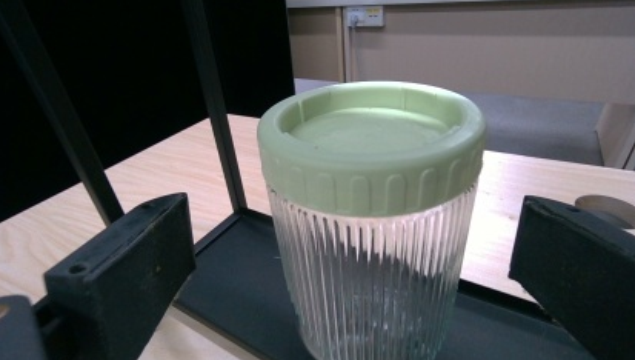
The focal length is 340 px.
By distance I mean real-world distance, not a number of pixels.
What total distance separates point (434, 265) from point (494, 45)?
142.6 centimetres

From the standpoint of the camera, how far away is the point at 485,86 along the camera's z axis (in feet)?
4.440

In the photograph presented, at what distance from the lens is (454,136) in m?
0.098

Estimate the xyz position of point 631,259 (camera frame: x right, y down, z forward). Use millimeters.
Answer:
(53, 13, 56)

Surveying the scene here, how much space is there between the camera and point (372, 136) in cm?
12.4

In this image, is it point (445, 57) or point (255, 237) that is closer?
point (255, 237)

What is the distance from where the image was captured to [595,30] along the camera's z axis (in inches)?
43.64

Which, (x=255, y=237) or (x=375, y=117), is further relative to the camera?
(x=255, y=237)

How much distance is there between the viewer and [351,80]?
163.6cm

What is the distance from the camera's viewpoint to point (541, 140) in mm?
1421

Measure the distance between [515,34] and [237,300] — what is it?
1.407 metres

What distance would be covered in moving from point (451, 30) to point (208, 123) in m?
1.152

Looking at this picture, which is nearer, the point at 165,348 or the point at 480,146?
the point at 480,146

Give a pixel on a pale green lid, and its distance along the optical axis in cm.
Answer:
(371, 142), 12.0 cm

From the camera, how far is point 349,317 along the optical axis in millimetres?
124

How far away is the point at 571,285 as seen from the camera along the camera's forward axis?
0.217ft

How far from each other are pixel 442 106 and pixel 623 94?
1482 millimetres

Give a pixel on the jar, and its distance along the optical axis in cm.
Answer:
[371,220], 9.8 cm

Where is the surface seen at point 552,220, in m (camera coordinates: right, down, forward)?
(0.051, 0.009, 0.072)
